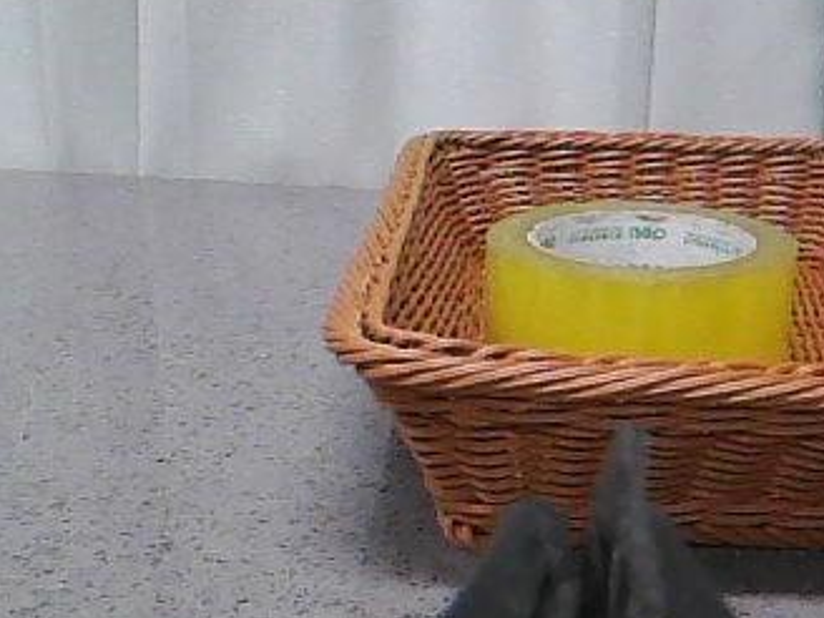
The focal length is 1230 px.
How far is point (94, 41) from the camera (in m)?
0.75
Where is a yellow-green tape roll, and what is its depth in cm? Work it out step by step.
Location: (609, 277)
Opposite edges: (489, 270), (792, 288)
Apparent span = sqrt((792 - 489)^2 + (288 - 270)^2) = 304 px
True span: about 10.3 cm
Distance from the camera = focal length * true span / apparent span = 1230 * 10.3 / 304 = 41.7 cm
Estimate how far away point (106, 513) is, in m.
0.36
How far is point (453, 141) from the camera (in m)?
0.60
